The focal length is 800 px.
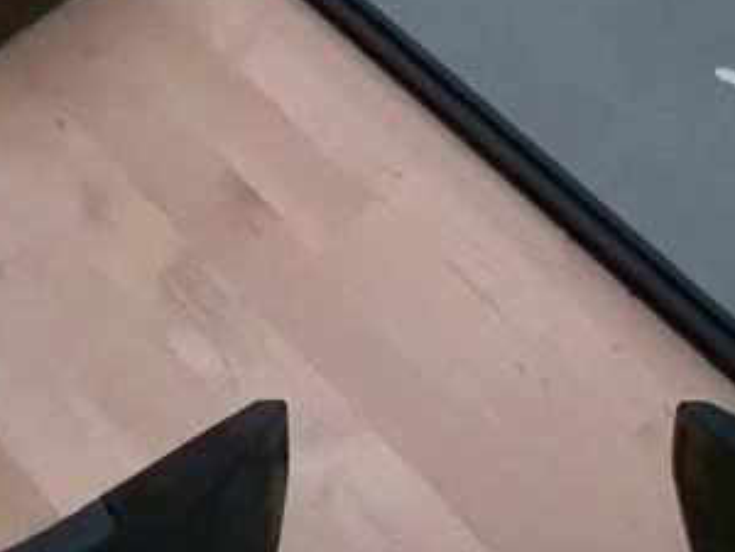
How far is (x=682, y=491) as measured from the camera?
0.329 feet

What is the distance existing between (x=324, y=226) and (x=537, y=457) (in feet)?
0.57

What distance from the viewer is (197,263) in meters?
0.45

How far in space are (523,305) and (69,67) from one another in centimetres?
31.0

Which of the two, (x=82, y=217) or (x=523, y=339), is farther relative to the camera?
(x=82, y=217)

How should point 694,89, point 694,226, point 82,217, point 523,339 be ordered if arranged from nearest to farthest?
point 523,339, point 82,217, point 694,226, point 694,89

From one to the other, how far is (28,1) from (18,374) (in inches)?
9.05

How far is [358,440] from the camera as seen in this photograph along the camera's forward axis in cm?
40.9

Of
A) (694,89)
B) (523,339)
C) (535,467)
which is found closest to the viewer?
(535,467)

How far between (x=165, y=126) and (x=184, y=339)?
0.443ft

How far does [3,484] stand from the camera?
1.317 feet

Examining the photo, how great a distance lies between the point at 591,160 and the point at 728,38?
419 millimetres

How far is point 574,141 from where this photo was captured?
1.46m

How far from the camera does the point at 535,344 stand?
1.404 ft

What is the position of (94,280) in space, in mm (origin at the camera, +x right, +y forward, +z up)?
(-150, 444, -3)

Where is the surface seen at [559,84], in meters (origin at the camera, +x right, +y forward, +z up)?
(0.367, 1.507, 0.363)

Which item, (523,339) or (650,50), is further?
(650,50)

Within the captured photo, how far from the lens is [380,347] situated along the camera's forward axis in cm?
42.8

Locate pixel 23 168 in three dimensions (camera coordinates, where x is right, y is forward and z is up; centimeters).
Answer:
(-19.9, 47.1, 6.2)

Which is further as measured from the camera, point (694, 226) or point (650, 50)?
point (650, 50)

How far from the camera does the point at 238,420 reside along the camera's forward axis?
0.10 meters

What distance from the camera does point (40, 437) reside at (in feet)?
1.35

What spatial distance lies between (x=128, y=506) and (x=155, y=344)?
36.8 centimetres
